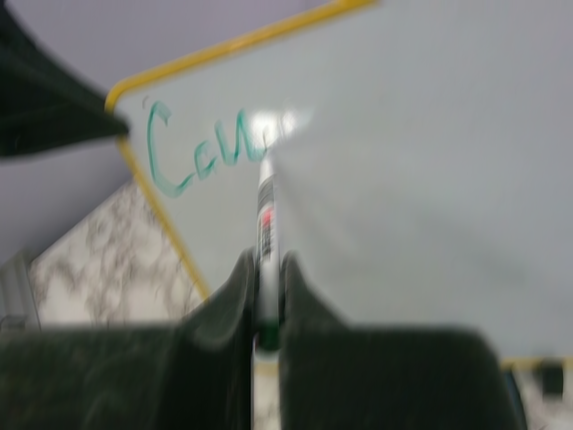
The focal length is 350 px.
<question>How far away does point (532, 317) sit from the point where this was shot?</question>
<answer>9.9 inches</answer>
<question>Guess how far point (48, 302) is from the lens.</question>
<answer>21.1 inches</answer>
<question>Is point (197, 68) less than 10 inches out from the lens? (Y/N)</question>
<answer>Y</answer>
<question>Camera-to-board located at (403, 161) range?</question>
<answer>8.1 inches</answer>
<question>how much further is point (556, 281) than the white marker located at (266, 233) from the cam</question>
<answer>3.1 inches</answer>
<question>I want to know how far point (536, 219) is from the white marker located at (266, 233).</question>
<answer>6.7 inches</answer>
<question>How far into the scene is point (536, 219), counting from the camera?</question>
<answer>8.3 inches</answer>
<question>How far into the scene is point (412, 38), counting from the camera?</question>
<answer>6.7 inches</answer>
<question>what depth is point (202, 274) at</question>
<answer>11.3 inches</answer>
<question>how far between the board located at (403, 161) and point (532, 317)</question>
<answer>6.2 inches</answer>
